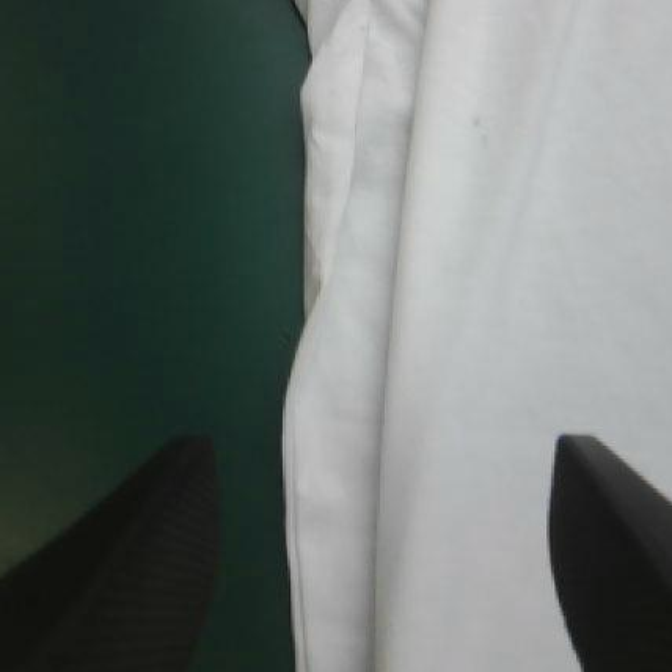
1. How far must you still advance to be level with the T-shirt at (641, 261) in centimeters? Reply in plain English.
For the fingertips to be even with the T-shirt at (641, 261), the arm must advance 16 centimetres.
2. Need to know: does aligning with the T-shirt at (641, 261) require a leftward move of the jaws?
nope
